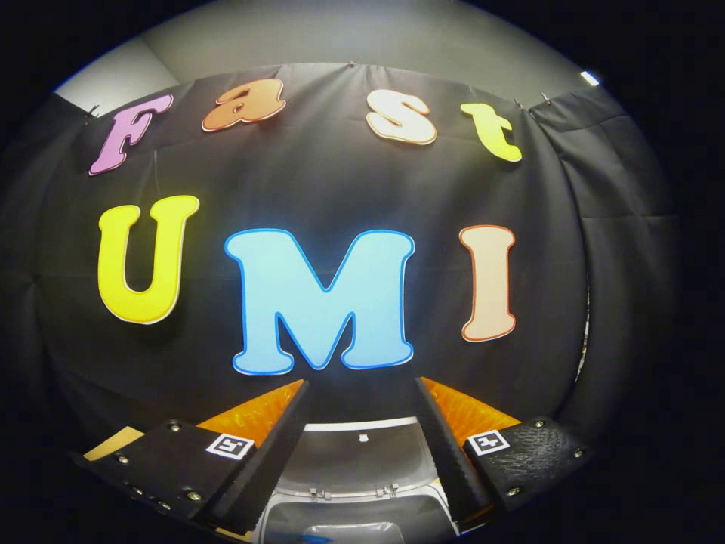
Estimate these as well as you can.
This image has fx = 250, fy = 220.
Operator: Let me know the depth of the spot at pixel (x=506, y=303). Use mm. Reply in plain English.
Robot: Along the camera's viewing axis, the spot at pixel (x=506, y=303) is 437 mm out.
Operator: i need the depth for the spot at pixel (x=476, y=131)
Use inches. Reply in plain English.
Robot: Relative to the camera, the spot at pixel (x=476, y=131) sits at a depth of 18.2 in.
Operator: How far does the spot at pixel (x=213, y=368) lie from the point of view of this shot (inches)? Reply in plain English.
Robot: The camera sees the spot at pixel (x=213, y=368) at a depth of 13.4 in.
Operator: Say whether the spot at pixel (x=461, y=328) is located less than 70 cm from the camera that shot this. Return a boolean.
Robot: True
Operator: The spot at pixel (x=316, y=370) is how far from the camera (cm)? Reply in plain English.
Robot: The distance between the lens and the spot at pixel (x=316, y=370) is 37.2 cm.
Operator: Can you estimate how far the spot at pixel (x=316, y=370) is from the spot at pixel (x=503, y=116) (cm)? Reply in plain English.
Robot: A straight line from the spot at pixel (x=503, y=116) to the spot at pixel (x=316, y=370) would be 90.5 cm long.
